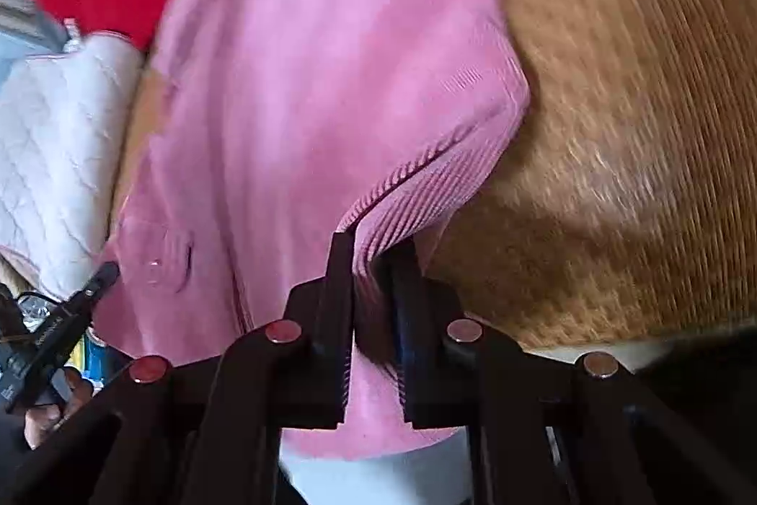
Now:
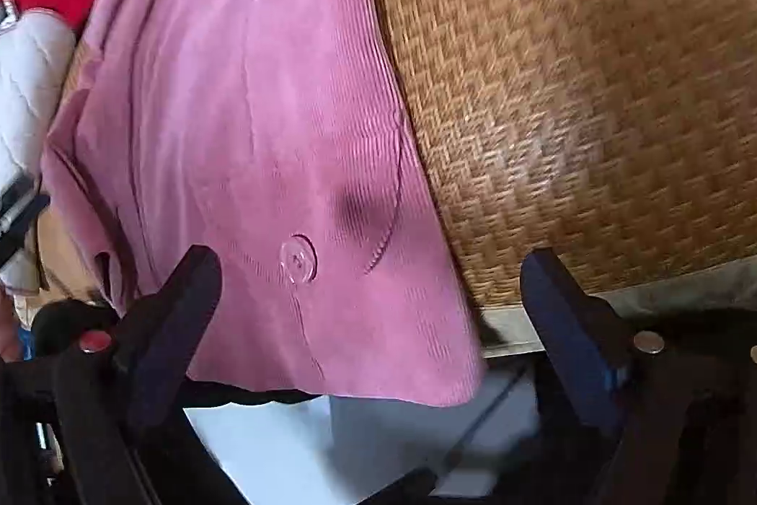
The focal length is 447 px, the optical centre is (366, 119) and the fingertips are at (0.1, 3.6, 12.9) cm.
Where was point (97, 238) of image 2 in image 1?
[186, 279]
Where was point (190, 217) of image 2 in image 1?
[295, 242]
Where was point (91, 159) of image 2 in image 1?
[172, 192]
